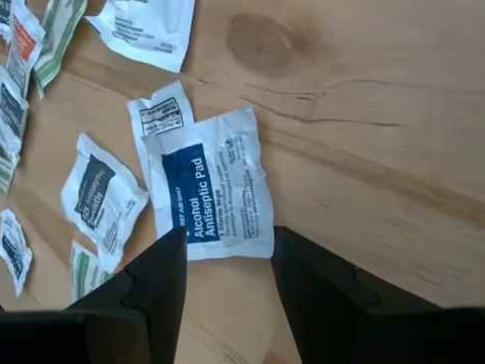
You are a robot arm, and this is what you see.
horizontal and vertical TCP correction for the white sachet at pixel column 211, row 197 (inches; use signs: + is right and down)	-0.3, -0.3
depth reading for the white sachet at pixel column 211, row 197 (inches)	4.7
